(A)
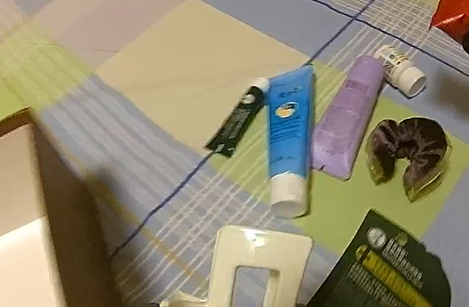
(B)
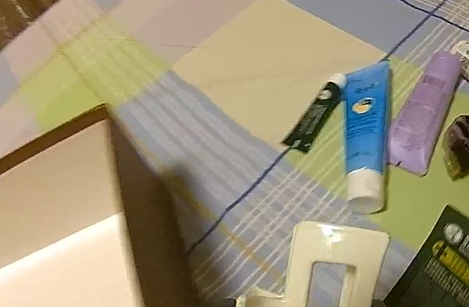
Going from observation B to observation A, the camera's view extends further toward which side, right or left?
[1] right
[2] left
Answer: [1] right
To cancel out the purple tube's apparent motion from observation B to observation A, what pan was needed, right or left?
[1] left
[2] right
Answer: [1] left
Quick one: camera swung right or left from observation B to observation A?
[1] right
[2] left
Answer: [1] right
